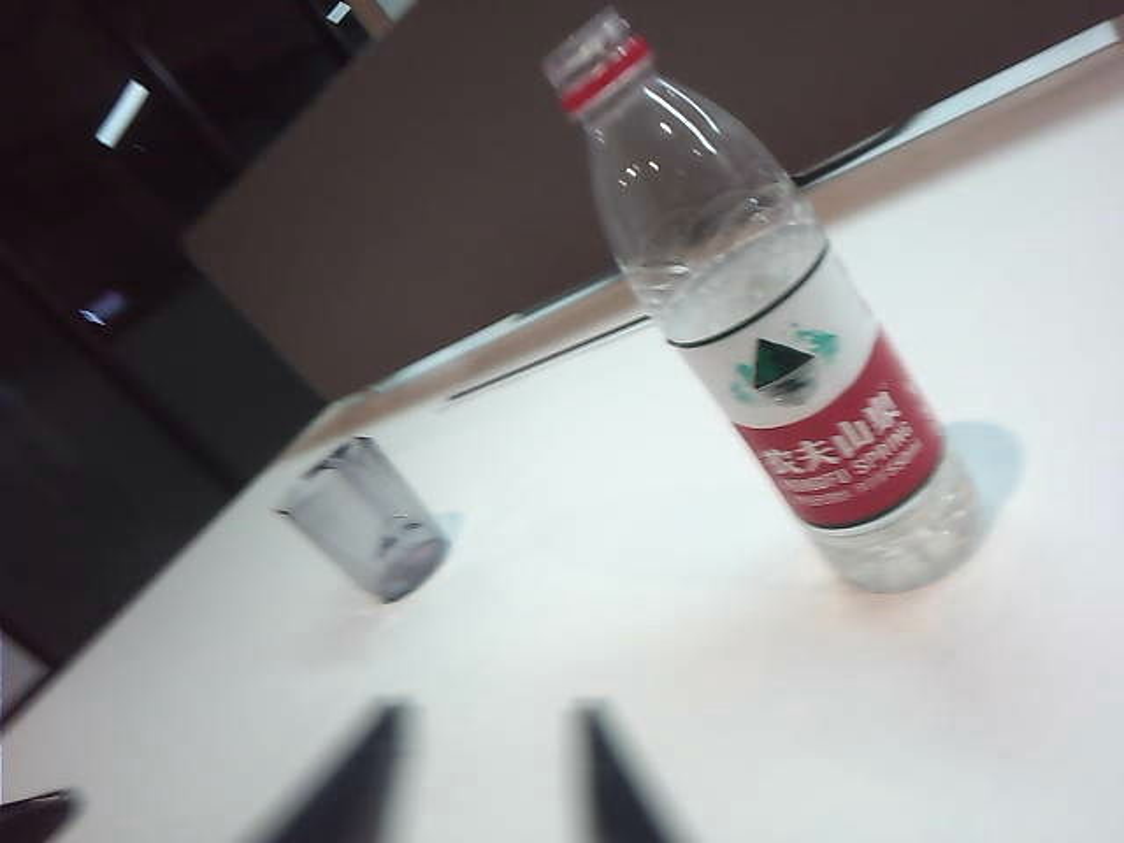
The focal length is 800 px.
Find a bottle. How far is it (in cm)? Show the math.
Position in the image: (724, 253)
Edge pixels: (685, 355), (832, 250)
Span in pixels = √((832 − 685)² + (355 − 250)²) = 181 px
Real span ≈ 5.8 cm
Depth = focal length × real span ÷ span in pixels = 800 × 5.8 ÷ 181 = 25.6 cm
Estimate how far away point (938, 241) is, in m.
0.512
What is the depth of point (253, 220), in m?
1.082
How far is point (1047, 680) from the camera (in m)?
0.246
